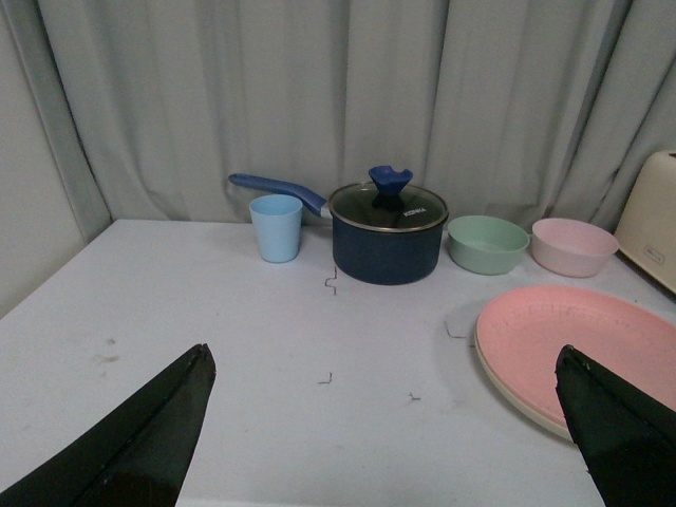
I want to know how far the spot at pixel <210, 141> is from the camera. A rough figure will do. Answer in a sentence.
I'd say 25 inches.

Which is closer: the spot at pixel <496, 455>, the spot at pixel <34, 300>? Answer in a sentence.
The spot at pixel <496, 455> is closer.

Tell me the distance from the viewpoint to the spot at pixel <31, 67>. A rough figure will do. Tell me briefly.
Approximately 21 inches.

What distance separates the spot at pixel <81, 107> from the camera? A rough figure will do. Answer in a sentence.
It's about 24 inches away.

